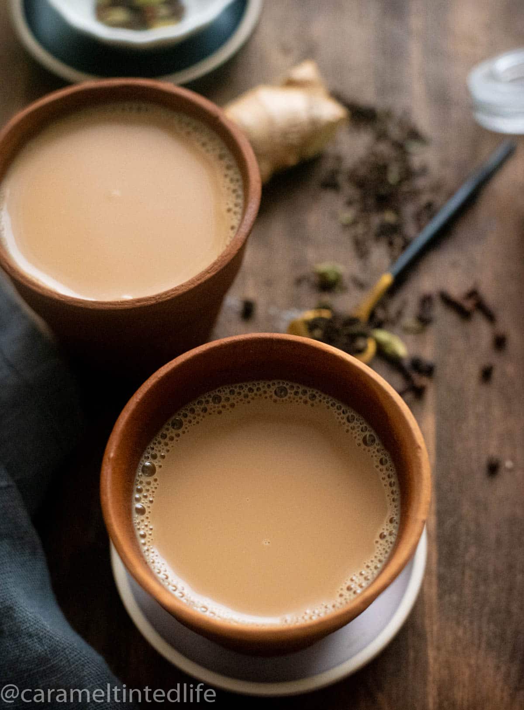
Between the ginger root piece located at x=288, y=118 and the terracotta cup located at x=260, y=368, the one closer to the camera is the terracotta cup.
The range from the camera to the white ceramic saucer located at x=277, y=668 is 28.4 cm.
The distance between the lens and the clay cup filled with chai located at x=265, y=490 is 28.2 cm.
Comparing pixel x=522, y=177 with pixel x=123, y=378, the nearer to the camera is pixel x=123, y=378.
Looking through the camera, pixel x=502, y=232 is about 36.3 cm away.
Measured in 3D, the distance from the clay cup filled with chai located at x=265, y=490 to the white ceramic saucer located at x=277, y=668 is 4.7 cm.
